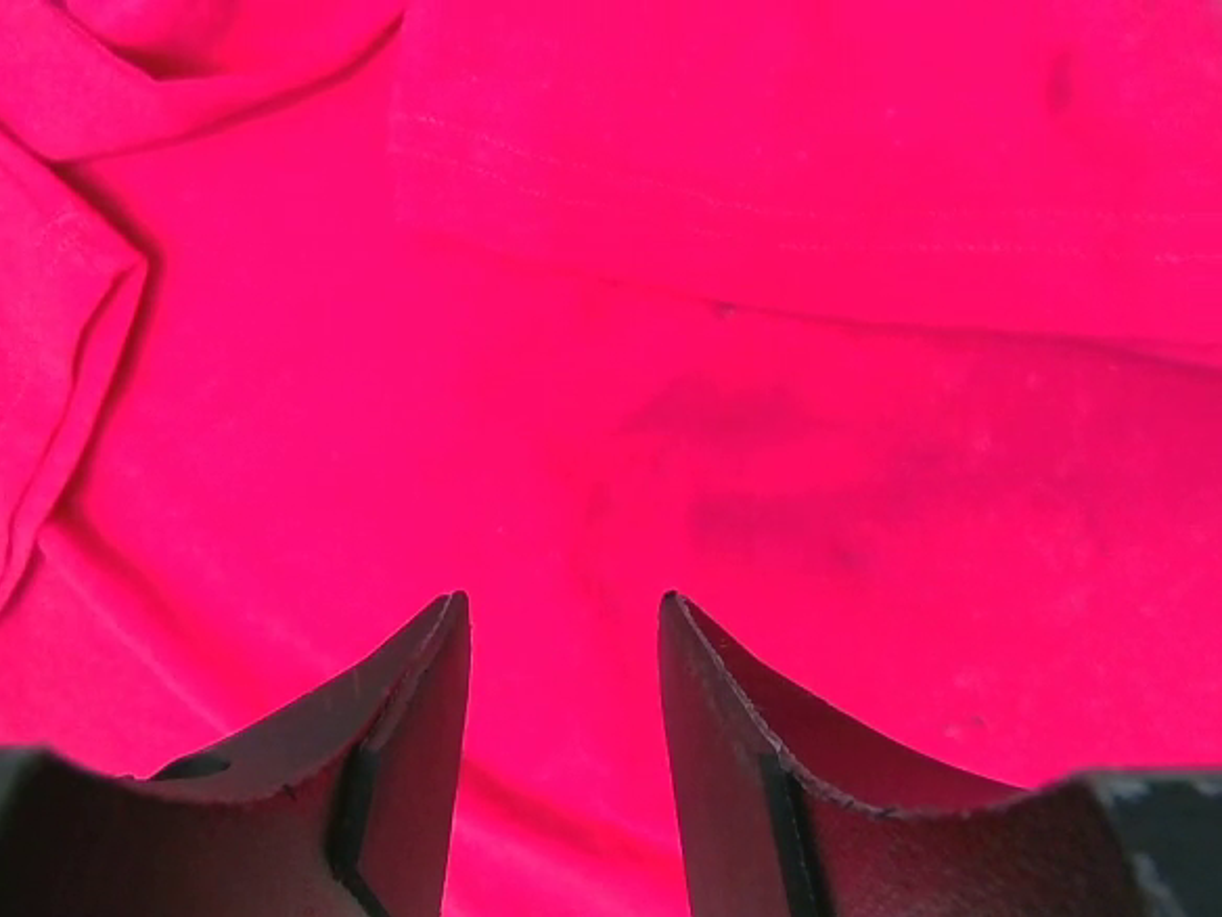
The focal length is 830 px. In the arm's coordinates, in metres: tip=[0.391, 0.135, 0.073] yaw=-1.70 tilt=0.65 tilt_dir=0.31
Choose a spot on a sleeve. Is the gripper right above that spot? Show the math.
Sleeve: at (11, 283)
Where the gripper would land: (637, 521)
Offset right in the image: about -0.171 m
Offset up in the image: about 0.056 m
Image right, in the arm's axes = (cos(yaw), sin(yaw)) = (cos(-1.70), sin(-1.70)) = (-0.129, -0.992)
Image up, in the arm's axes = (-sin(yaw), cos(yaw)) = (0.992, -0.129)
Move = offset right * image right + offset up * image up = -0.171 * (-0.129, -0.992) + 0.056 * (0.992, -0.129) = (0.078, 0.162) m
New position = tip + move = (0.391, 0.135) + (0.078, 0.162) = (0.469, 0.297) m
Length of the move = sqrt(0.078^2 + 0.162^2) = 0.180 m
Lined up (within 0.02 m)? 0.180 >= 0.02, so no
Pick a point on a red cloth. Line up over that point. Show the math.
Red cloth: at (806, 315)
Where the gripper would land: (637, 521)
Offset right in the image: about 0.037 m
Offset up in the image: about 0.050 m
Image right, in the arm's axes = (cos(yaw), sin(yaw)) = (cos(-1.70), sin(-1.70)) = (-0.129, -0.992)
Image up, in the arm's axes = (-sin(yaw), cos(yaw)) = (0.992, -0.129)
Move = offset right * image right + offset up * image up = 0.037 * (-0.129, -0.992) + 0.050 * (0.992, -0.129) = (0.045, -0.043) m
New position = tip + move = (0.391, 0.135) + (0.045, -0.043) = (0.436, 0.092) m
Length of the move = sqrt(0.045^2 + (-0.043)^2) = 0.062 m
Lined up before moving (within 0.02 m)? 0.062 >= 0.02, so no
